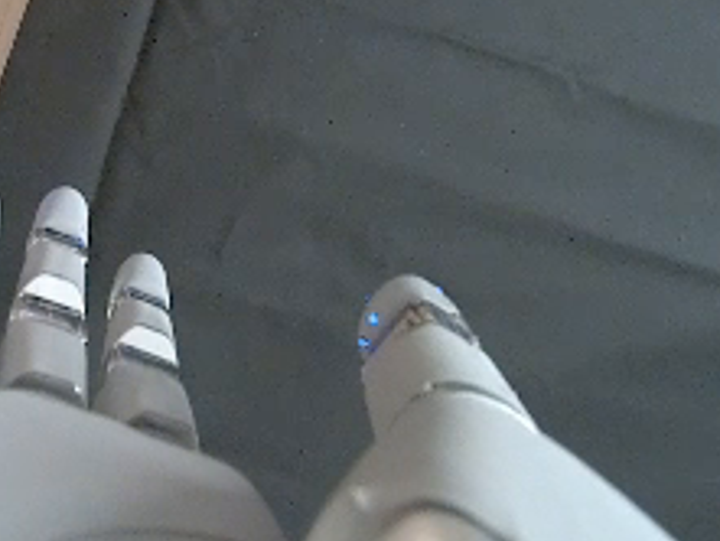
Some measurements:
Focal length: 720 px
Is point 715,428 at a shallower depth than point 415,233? no
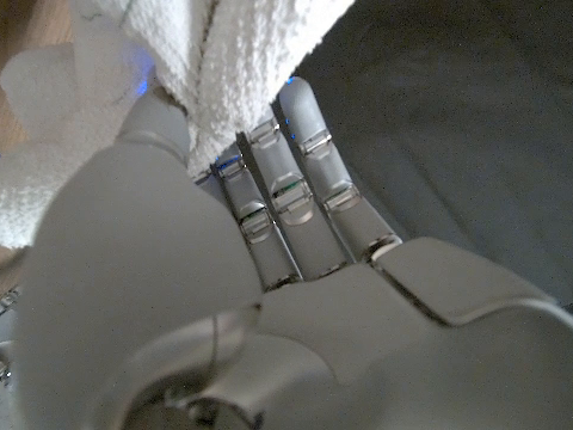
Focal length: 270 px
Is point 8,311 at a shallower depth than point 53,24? no
